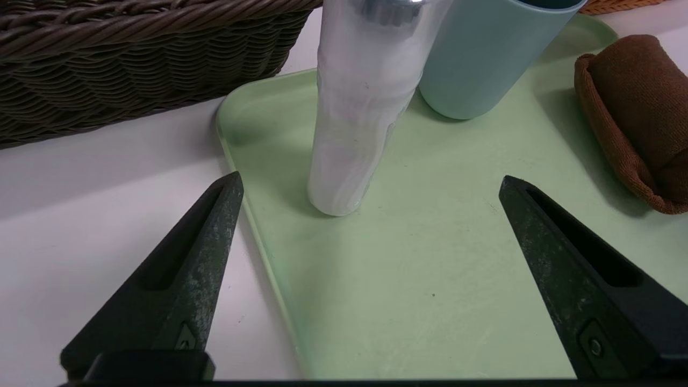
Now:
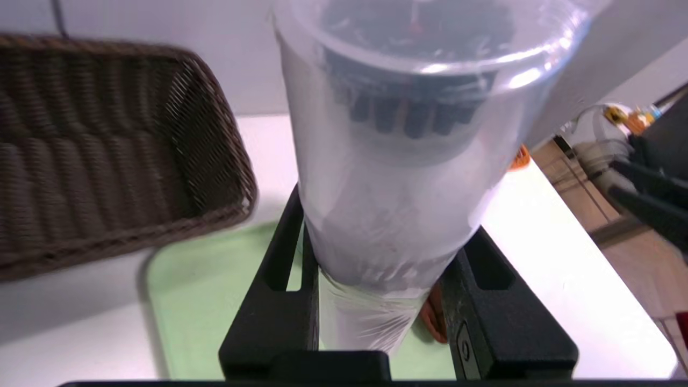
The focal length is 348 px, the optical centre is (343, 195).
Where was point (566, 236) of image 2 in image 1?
out of view
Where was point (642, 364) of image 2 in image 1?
out of view
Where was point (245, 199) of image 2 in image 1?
out of view
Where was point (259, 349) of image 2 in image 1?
on the gripper
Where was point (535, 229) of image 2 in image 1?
out of view
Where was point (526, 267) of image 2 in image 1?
out of view
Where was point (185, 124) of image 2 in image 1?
out of view
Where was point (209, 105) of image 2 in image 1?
out of view
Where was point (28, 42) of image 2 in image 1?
out of view
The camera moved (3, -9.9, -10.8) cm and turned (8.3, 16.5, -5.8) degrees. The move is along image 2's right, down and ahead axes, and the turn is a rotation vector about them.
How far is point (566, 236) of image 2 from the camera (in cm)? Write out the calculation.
In image 1: out of view, so can't triangulate
Depth ~ 66.0 cm
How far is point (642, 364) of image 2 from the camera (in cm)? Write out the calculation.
In image 1: out of view, so can't triangulate
Depth ~ 55.0 cm
